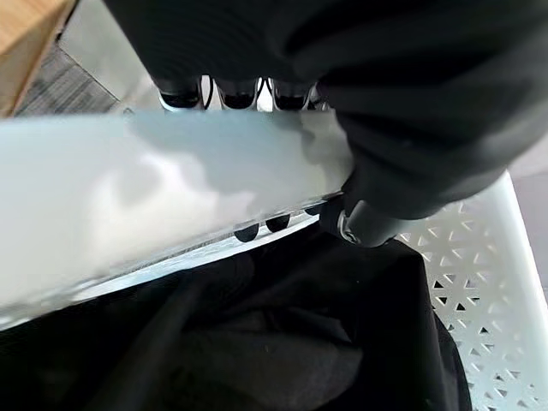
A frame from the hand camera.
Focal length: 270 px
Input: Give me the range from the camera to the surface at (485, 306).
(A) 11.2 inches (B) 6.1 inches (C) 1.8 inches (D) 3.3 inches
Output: B
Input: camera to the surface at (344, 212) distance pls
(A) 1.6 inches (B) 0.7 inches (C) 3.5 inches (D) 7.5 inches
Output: C
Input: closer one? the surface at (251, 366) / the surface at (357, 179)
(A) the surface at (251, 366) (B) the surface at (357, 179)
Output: B
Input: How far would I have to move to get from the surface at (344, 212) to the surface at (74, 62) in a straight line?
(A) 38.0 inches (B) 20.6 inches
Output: A
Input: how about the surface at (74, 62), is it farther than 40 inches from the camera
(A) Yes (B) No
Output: B
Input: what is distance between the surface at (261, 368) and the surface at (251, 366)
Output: 0.2 inches
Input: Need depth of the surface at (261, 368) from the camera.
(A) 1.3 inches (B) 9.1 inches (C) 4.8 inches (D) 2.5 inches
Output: C
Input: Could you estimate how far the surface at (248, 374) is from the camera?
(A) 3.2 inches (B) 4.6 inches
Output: B
